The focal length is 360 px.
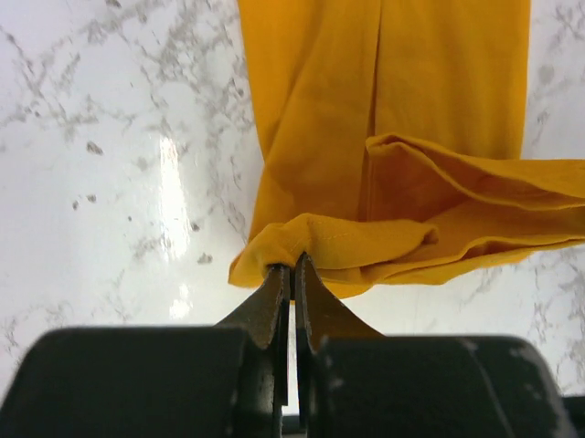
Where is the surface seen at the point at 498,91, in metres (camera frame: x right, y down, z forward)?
(0.142, -0.091, 0.252)

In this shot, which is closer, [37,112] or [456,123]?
[37,112]

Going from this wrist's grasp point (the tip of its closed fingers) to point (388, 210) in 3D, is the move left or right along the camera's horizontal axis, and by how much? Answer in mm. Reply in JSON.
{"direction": "right", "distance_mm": 64}

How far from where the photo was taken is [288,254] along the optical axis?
139 mm

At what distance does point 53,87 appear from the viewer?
0.729 feet

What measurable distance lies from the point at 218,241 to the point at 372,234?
5.25 inches

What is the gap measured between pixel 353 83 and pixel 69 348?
0.236 m

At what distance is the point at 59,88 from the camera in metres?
0.223

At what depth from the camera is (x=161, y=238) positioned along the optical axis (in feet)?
0.829

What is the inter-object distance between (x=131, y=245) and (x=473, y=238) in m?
0.221

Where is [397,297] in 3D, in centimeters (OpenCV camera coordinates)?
(8.0, 6.2, 28.7)

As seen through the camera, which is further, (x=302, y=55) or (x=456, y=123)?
(x=456, y=123)

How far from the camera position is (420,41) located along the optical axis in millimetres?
238

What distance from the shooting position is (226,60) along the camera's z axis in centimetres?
23.2

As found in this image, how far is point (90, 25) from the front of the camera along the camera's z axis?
21.7 centimetres

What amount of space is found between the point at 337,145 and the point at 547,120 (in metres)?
0.168

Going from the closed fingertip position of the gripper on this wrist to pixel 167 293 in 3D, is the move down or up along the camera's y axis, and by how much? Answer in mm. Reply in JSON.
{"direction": "down", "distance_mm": 35}

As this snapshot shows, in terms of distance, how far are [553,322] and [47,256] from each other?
41.0 centimetres

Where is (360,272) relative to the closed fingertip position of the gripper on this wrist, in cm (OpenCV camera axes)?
(3.2, 0.7, 2.5)

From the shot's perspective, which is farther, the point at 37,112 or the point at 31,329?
the point at 31,329

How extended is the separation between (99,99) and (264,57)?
0.109 m

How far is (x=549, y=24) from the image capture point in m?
0.253

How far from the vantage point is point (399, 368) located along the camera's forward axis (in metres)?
0.032

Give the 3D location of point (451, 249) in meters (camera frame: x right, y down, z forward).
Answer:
(0.081, 0.016, 0.189)

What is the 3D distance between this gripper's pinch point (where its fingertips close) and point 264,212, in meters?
0.099
